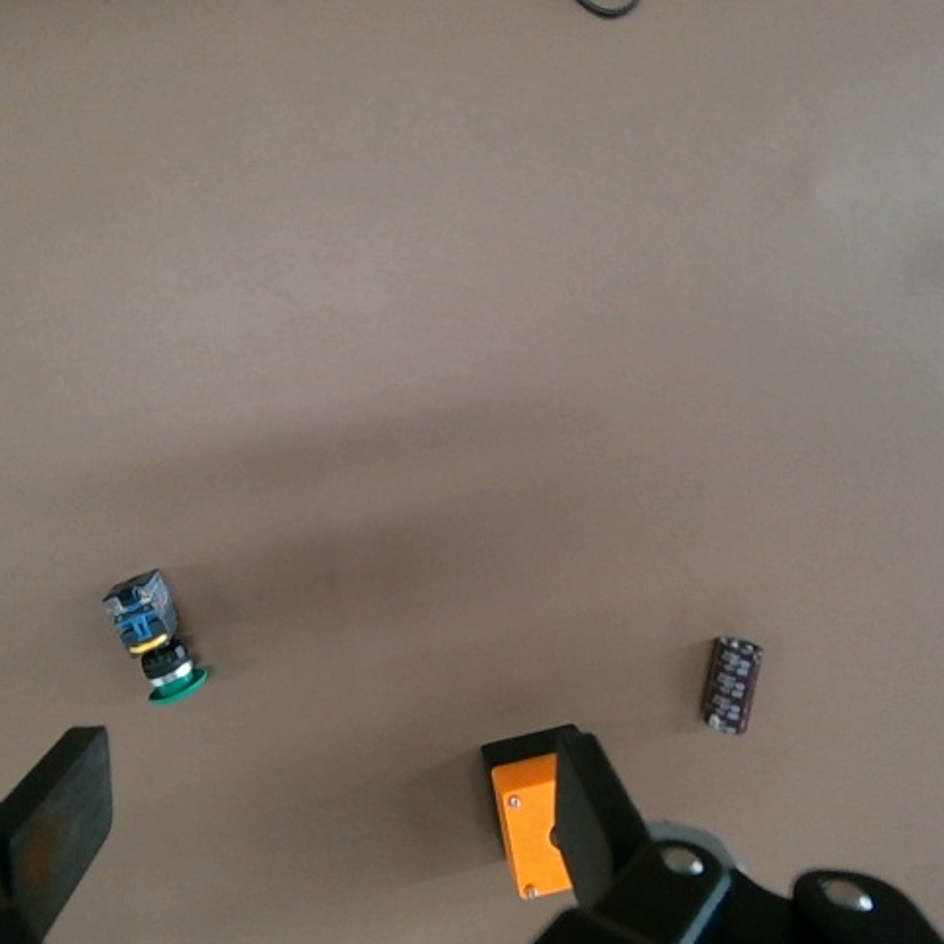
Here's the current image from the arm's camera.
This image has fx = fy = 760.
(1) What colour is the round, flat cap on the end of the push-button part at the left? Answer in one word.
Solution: Green
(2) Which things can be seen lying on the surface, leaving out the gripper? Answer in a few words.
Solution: Push button, dark cylinder with pale markings, orange and black box, part of a black ring
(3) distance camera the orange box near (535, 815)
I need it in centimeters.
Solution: The depth is 48.6 cm.
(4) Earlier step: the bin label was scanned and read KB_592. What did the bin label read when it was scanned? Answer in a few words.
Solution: KB_592
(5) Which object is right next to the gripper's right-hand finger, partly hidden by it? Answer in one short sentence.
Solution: The orange and black box is next to the right-hand finger, partly hidden by it.
